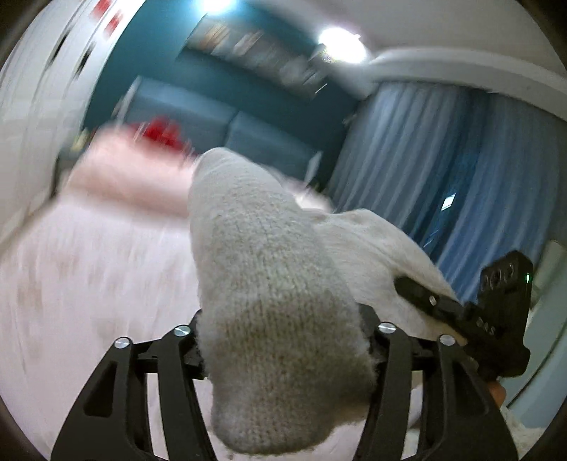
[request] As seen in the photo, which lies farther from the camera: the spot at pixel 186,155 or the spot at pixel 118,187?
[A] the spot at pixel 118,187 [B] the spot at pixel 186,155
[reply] [B] the spot at pixel 186,155
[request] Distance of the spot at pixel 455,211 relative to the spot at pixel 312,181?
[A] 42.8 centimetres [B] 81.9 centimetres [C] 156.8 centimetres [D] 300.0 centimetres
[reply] [C] 156.8 centimetres
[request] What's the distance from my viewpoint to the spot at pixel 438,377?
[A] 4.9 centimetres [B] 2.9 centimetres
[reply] [A] 4.9 centimetres
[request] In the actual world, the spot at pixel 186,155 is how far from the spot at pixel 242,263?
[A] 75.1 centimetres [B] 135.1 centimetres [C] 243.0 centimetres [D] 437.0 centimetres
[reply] [B] 135.1 centimetres
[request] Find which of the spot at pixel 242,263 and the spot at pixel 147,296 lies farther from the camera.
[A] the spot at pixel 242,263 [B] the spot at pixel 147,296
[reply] [B] the spot at pixel 147,296
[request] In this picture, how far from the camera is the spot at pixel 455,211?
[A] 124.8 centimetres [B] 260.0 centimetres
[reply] [A] 124.8 centimetres
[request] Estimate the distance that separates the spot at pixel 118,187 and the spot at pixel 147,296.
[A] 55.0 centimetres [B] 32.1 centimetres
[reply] [A] 55.0 centimetres
